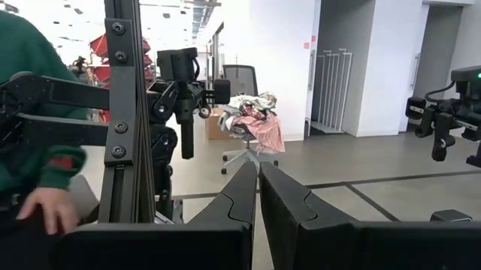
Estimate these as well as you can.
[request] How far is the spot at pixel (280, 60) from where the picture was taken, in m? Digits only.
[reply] 3.20
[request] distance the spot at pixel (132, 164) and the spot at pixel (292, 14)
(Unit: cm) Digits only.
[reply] 338
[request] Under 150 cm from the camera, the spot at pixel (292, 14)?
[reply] no
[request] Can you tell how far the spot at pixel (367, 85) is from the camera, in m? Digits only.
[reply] 3.43
